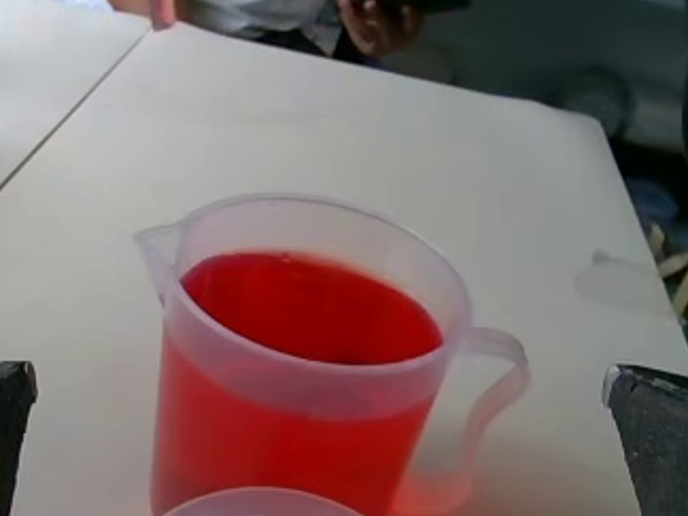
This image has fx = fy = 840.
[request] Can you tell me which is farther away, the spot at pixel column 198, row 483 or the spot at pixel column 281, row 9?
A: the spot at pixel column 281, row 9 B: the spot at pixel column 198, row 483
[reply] A
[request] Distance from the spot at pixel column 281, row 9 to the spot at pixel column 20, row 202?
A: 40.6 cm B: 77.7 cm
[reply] B
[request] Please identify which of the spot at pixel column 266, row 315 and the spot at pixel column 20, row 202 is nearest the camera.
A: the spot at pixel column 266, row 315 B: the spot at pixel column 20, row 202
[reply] A
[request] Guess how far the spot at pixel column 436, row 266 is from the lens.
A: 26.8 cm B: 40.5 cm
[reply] A
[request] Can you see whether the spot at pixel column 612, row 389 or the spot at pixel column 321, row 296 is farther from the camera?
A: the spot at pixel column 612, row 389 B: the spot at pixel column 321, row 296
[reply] B
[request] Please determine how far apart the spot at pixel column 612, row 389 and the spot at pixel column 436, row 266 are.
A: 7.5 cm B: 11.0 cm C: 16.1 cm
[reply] C
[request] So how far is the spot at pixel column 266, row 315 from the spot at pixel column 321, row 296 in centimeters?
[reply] 2.0 cm
